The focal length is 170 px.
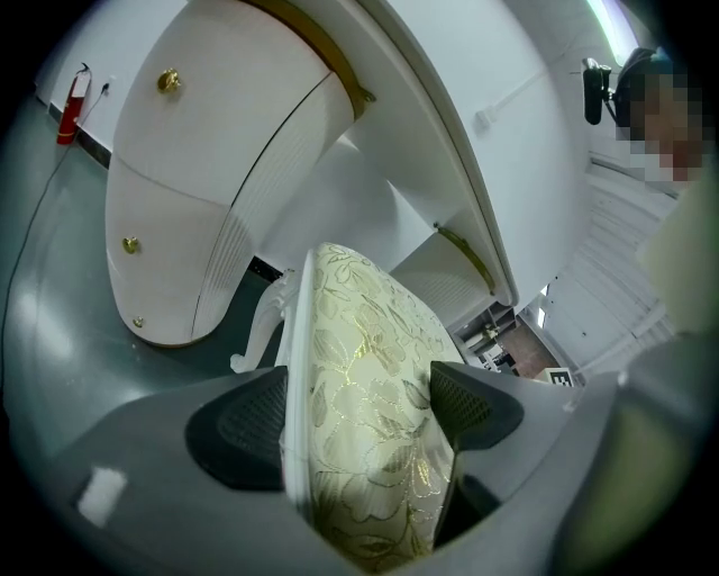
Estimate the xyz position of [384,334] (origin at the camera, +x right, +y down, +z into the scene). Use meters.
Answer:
(0.016, 0.031, 0.105)

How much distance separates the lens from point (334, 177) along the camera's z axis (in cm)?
47.0

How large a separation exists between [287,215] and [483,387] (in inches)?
24.52

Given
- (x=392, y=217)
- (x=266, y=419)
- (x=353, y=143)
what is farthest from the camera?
(x=392, y=217)

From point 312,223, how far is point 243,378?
1.870 feet

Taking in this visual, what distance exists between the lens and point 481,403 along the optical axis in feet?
0.156

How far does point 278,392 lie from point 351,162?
0.569 metres

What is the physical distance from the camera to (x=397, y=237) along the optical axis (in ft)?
1.973

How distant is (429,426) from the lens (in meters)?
0.073

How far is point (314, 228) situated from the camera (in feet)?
1.849

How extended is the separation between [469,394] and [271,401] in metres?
0.083

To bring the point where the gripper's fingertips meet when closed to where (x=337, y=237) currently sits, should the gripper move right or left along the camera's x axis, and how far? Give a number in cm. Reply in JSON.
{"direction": "left", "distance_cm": 8.7}

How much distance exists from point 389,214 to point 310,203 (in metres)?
0.265

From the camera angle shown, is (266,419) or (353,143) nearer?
(266,419)

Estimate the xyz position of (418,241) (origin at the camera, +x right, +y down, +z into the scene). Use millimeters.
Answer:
(221, -167, 607)

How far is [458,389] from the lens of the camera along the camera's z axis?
0.060 m

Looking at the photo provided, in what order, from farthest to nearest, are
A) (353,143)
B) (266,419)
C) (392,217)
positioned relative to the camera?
(392,217) → (353,143) → (266,419)

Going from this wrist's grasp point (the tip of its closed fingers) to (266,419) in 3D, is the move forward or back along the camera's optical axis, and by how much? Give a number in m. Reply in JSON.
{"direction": "back", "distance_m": 0.055}

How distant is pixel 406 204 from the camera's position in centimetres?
52.3

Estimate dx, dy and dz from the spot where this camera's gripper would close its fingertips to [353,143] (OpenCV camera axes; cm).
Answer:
(-2.7, -47.2, 30.2)

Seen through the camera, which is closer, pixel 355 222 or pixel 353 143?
pixel 353 143

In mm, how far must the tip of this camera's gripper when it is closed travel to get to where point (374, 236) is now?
537

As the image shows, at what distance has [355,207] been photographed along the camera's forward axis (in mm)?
530

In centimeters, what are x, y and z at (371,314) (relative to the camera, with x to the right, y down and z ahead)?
(0.7, 1.8, 10.5)

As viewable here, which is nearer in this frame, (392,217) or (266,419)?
(266,419)

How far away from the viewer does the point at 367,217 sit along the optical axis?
55.1cm
